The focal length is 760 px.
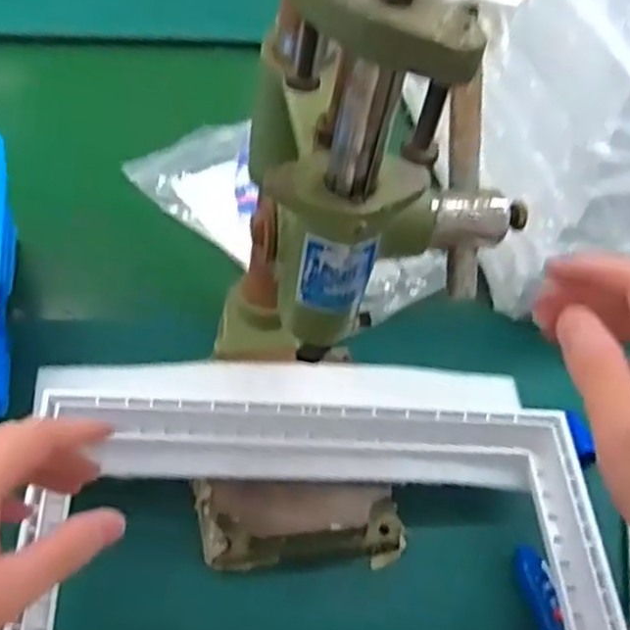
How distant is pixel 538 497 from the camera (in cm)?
47.6

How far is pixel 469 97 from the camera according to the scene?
0.387 meters

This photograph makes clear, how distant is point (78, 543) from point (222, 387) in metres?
0.178

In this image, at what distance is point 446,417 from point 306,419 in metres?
0.089

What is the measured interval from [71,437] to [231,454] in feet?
0.467

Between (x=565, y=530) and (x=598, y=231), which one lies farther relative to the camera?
(x=598, y=231)

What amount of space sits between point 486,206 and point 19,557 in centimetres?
26.9

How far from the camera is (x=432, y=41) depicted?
0.266m

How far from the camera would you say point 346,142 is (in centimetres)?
31.7

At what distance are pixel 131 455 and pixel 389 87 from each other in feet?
0.873

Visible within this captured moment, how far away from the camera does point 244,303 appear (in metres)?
0.540

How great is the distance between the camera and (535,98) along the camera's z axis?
0.555 m

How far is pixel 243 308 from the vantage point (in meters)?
0.540

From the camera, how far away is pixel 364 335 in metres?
0.590

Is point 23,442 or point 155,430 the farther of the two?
point 155,430

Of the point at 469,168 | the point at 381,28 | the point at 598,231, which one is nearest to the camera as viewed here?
the point at 381,28

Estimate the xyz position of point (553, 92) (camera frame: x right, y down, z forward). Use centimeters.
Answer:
(15.3, -14.3, 53.2)

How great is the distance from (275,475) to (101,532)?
0.161m

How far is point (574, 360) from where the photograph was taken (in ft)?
1.067

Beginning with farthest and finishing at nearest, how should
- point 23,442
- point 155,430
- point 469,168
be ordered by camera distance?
point 155,430 → point 469,168 → point 23,442

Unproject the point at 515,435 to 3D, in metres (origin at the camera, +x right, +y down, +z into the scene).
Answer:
(0.125, 0.077, 0.488)

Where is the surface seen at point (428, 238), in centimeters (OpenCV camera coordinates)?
(5.4, -3.6, 38.1)

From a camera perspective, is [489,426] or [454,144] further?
[489,426]
